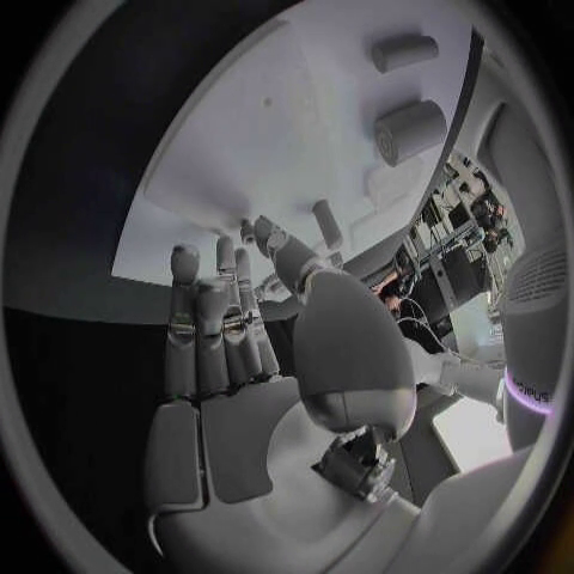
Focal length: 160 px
In camera coordinates, the surface at (298, 171) has a depth of 11.4 cm.
The distance between the lens and the surface at (321, 175) is 12.6 cm.
The picture puts the surface at (287, 121) at a depth of 8.0 cm.
The distance from the board @ (263, 156) to the surface at (287, 121) is 2.4 cm.
